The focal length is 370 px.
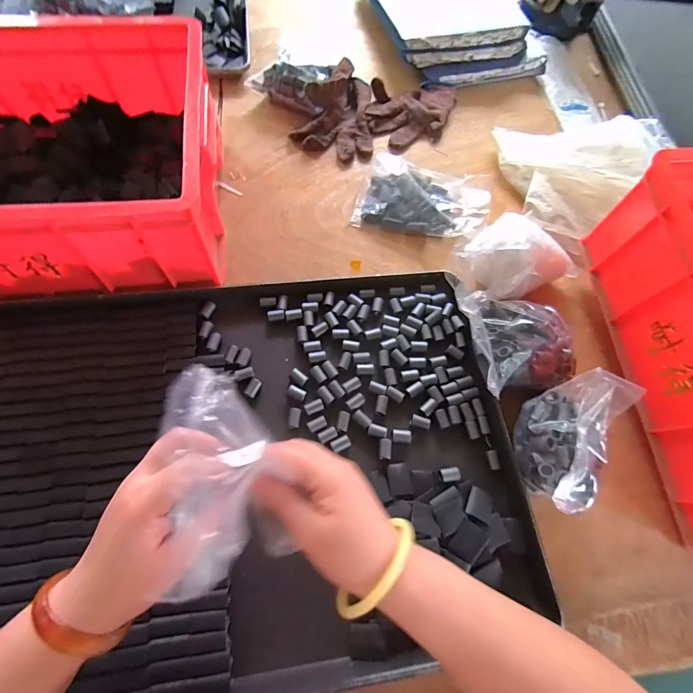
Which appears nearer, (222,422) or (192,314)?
(222,422)

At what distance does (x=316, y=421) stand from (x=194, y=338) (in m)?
0.170

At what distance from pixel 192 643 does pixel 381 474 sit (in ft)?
0.715

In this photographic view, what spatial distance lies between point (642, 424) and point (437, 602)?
345 millimetres

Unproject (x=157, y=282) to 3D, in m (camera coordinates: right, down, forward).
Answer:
(-0.223, -0.076, 0.443)

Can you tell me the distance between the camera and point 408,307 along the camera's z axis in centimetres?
46.8

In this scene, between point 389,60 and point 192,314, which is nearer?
point 192,314

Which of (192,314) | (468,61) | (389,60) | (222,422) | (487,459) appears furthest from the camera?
(389,60)

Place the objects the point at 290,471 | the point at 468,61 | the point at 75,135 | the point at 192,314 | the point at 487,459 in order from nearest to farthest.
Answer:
the point at 290,471 < the point at 487,459 < the point at 192,314 < the point at 75,135 < the point at 468,61

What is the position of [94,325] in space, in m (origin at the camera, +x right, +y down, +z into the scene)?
(-0.290, -0.024, 0.430)

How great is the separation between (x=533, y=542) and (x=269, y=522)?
271 mm

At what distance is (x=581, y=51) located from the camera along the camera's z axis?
0.775 metres

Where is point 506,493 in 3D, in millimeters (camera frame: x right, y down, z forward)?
(167, 153, 389)

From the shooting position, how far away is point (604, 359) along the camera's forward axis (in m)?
0.471

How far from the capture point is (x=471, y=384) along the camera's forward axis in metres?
0.433

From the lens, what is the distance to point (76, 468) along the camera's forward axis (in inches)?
14.38

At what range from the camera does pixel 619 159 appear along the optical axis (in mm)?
554

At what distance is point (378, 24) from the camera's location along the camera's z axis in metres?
0.780

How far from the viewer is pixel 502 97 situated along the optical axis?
26.52 inches

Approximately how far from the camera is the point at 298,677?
322mm

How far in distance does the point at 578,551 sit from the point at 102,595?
41.4 cm

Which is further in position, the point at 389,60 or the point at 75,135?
the point at 389,60

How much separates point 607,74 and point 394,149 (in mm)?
522
